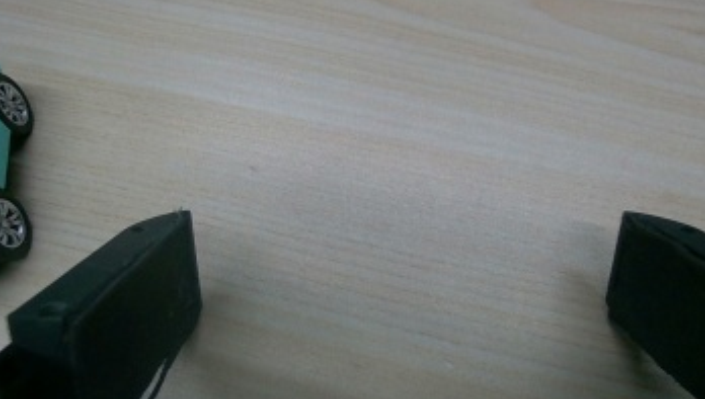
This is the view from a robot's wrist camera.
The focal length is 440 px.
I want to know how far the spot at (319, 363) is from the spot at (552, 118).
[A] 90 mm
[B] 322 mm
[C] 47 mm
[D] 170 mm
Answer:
A
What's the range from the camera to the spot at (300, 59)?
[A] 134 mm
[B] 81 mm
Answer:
A
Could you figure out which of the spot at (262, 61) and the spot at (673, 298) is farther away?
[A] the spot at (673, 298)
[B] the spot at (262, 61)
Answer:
B
